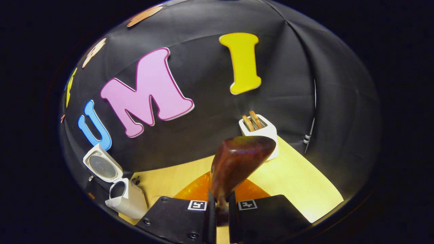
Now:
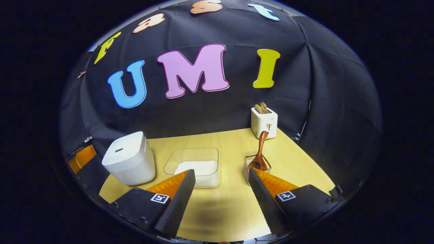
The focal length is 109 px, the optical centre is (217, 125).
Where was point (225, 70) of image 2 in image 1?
[181, 83]
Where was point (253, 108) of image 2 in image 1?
[241, 122]
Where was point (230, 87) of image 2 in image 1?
[196, 106]
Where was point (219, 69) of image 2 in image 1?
[171, 85]
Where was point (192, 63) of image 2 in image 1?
[135, 89]
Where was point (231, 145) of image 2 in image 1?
hidden
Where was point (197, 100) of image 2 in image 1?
[164, 132]
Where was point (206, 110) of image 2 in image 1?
[180, 140]
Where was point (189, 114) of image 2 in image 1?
[163, 148]
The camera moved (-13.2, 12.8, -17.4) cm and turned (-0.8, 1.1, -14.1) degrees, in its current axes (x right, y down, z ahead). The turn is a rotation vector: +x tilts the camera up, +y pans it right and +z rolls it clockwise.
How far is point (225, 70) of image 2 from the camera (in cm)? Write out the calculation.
In image 1: (181, 83)
Lens distortion: too large to triangulate
Depth by eye ≈ 51.6 cm
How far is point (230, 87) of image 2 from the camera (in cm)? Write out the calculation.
In image 1: (196, 106)
Lens distortion: too large to triangulate
Depth by eye ≈ 58.7 cm
